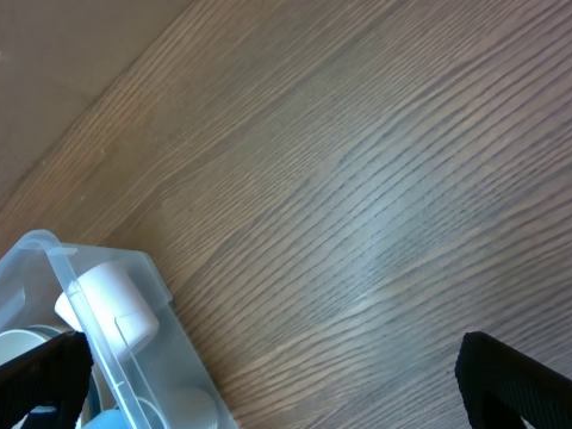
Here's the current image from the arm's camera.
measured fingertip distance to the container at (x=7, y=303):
40 cm
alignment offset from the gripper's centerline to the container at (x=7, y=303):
left 26 cm; down 17 cm
